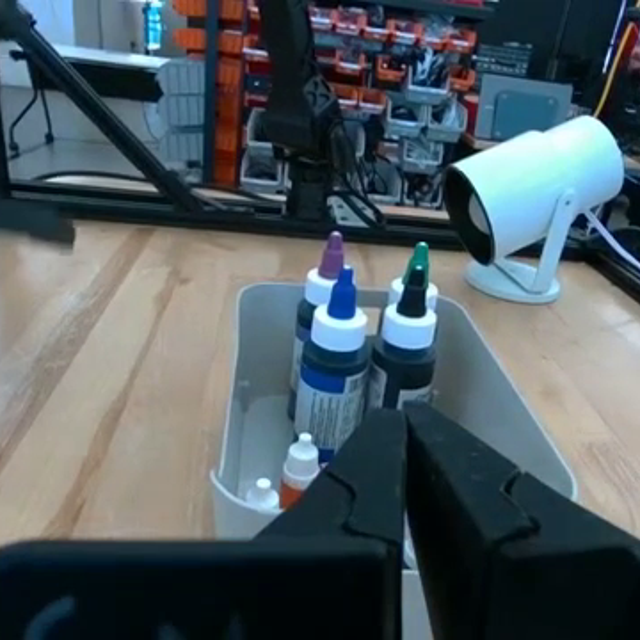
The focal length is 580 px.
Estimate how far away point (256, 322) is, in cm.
35.6
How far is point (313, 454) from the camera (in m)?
0.278
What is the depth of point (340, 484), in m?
0.071
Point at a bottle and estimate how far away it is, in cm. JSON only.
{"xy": [336, 354], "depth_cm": 29.1}
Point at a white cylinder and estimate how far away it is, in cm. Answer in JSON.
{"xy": [507, 184], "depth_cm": 53.7}
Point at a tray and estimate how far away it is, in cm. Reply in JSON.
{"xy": [479, 400], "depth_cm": 32.4}
